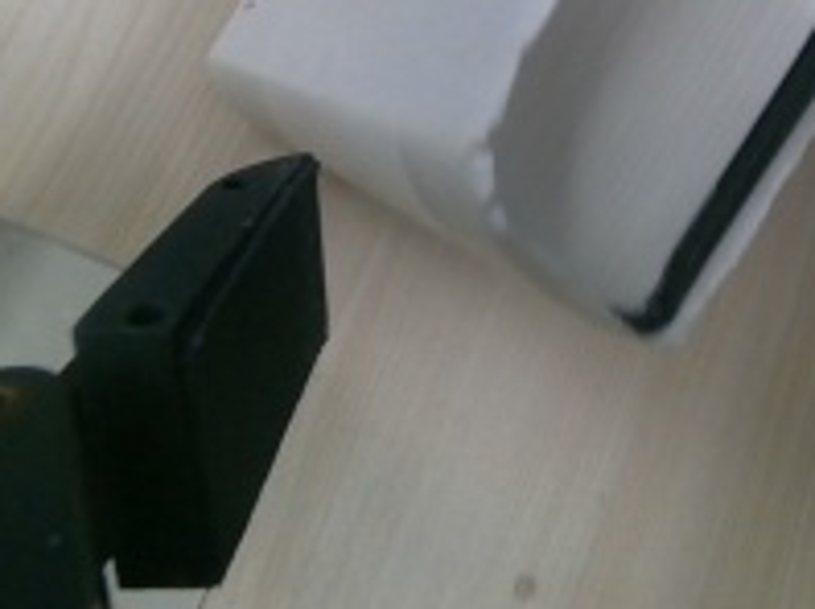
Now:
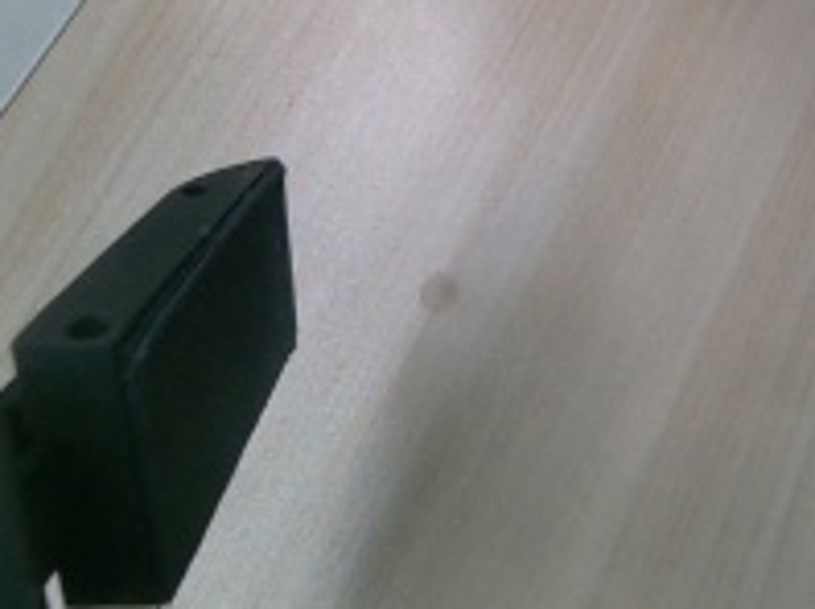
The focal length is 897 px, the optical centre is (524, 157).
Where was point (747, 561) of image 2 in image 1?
out of view
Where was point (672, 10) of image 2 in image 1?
[656, 374]
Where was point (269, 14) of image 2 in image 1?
[398, 407]
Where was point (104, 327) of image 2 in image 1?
on the gripper
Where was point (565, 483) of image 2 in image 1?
out of view
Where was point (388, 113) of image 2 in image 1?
[479, 470]
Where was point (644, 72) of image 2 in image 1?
[640, 423]
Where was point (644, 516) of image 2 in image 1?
out of view
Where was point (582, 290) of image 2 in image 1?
[612, 586]
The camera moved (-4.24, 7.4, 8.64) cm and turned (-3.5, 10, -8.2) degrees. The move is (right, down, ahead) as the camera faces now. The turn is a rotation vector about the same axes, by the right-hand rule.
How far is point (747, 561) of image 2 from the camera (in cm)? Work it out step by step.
In image 1: out of view, so can't triangulate
Estimated depth ≈ 13.7 cm
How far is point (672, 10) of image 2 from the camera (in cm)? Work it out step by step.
In image 1: (656, 374)
Lens distortion: small
With the camera's turn undone = (656, 374) rotated by (3.5, -10, 8.2) degrees = (471, 321)
Shift in y = 321 - 10 = 311 px
Pixels from centre = 321 - 157 = 164 px
Depth = (focal length × move down - pixels from centre × move ahead) / shift = (897 × 7.4 - 164 × 8.64) / 311 = (6637.8 - 1416.96) / 311 = 5220.84 / 311 = 16.8 cm
